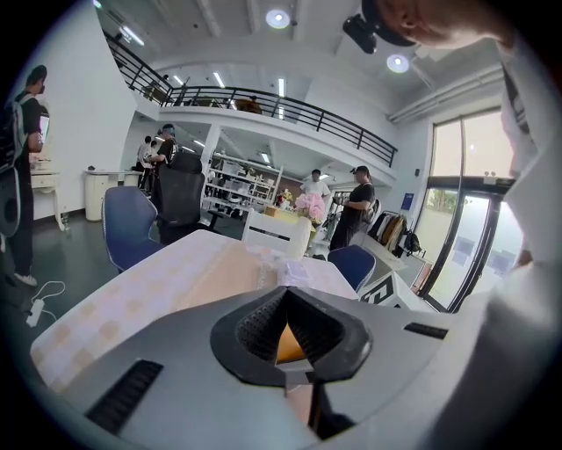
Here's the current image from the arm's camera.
- Kindly provide the distance between the surface at [219, 113] and the surface at [298, 178]. Tell me briefly.
- 3.81 m
- The surface at [219, 113] vs the surface at [167, 166]: how much deeper into the scene is the first? Tell me briefly.
- The surface at [219, 113] sits 1.63 m further back.
- The surface at [298, 178] or the surface at [169, 270], which one's closer? Tell me briefly.
- The surface at [169, 270] is closest.
